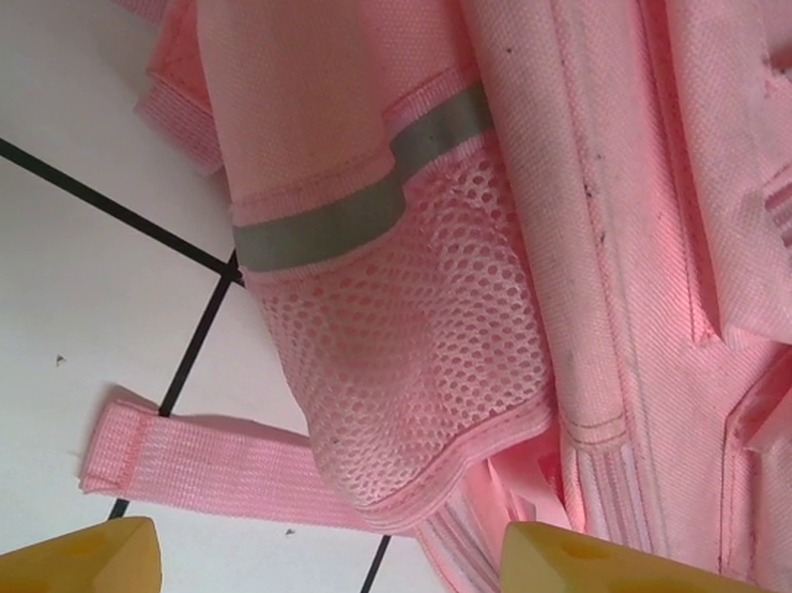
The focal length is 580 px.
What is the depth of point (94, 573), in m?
0.072
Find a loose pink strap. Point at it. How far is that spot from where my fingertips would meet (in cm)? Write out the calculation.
Where the fingertips would meet: pixel (330, 548), depth: about 9.4 cm
Loose pink strap: pixel (224, 468), depth: about 18.4 cm
Forward = object depth - fingertip depth = 18.4 - 9.4 = 9.0 cm
Right of the fingertips: about -3.2 cm
Down from the fingertips: about 0.7 cm
Straight-line distance = sqrt(forward^2 + right^2 + down^2) = sqrt(9.0^2 + (-3.2)^2 + 0.7^2) = 9.6 cm
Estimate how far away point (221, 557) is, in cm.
18.7
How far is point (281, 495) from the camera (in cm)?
19.5
